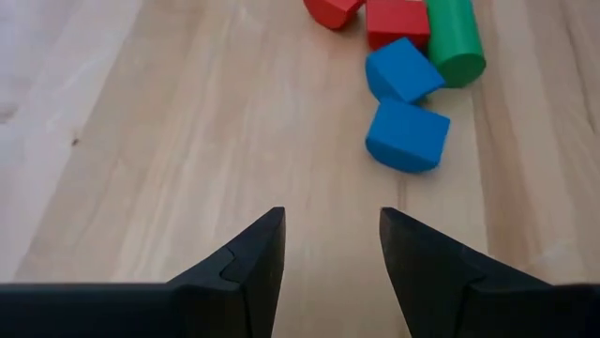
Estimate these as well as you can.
[request] Figure out whether the small blue block at (405, 78) lies left or right of the hand.
A: left B: right
[reply] B: right
[request] Which way must you shift to be aligned with the green cylinder: left or right?
A: left B: right
[reply] B: right
[request] remaining fingertip advance to the green cylinder?
A: 6.4 inches B: 3.4 inches
[reply] B: 3.4 inches
[request] How far ahead of your fingertips is the small blue block at (405, 78), counting only the way the gripper faces?
A: 6.0 inches B: 1.7 inches C: 3.2 inches D: 0.9 inches
[reply] C: 3.2 inches
